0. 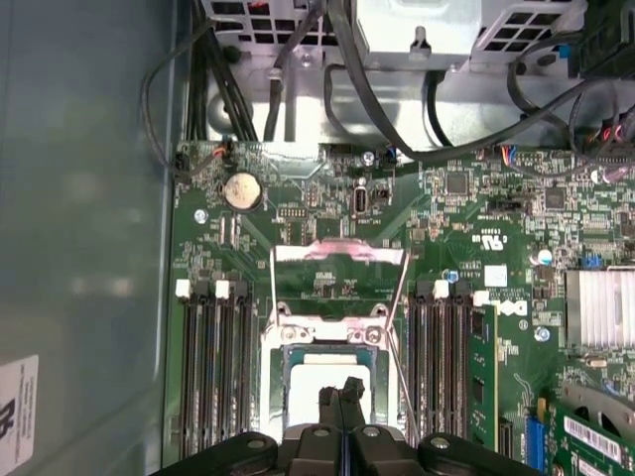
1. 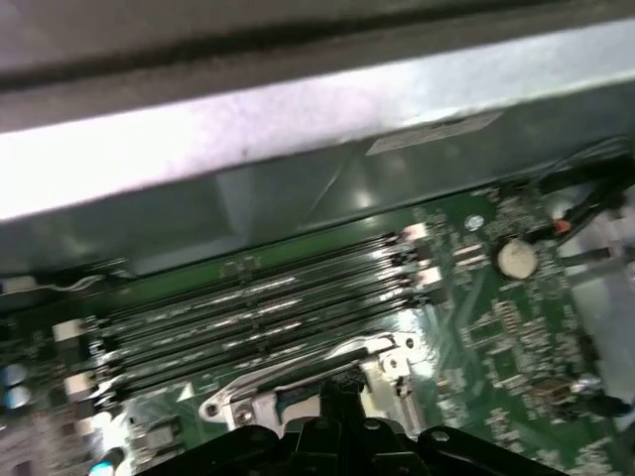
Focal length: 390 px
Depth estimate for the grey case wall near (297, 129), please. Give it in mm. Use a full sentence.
Judging by eye, the grey case wall near (297, 129) is 35 millimetres from the camera.

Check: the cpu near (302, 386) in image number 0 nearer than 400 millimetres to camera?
yes

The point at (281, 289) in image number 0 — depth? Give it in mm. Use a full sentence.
The distance from the camera to the point at (281, 289) in image number 0 is 223 millimetres.

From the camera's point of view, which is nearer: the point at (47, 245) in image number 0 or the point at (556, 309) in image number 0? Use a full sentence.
Of the point at (47, 245) in image number 0 and the point at (556, 309) in image number 0, nearest the camera position is the point at (47, 245) in image number 0.

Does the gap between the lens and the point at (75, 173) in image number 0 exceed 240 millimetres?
no

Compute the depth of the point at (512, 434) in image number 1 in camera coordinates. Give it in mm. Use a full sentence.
The range from the camera to the point at (512, 434) in image number 1 is 192 millimetres.

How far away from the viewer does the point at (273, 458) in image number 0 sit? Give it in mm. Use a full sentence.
From the lens, the point at (273, 458) in image number 0 is about 96 millimetres away.

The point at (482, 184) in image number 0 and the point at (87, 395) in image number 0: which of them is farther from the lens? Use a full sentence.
Of the two, the point at (482, 184) in image number 0 and the point at (87, 395) in image number 0, the farther is the point at (482, 184) in image number 0.

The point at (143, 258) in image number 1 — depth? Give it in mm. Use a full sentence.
Along the camera's viewing axis, the point at (143, 258) in image number 1 is 159 millimetres out.

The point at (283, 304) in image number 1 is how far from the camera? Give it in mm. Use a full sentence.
The point at (283, 304) in image number 1 has a depth from the camera of 180 millimetres.

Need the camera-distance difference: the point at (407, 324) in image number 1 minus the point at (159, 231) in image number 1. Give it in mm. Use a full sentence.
Relative to the camera, the point at (407, 324) in image number 1 is deeper than the point at (159, 231) in image number 1 by 69 millimetres.

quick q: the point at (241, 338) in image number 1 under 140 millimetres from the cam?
no

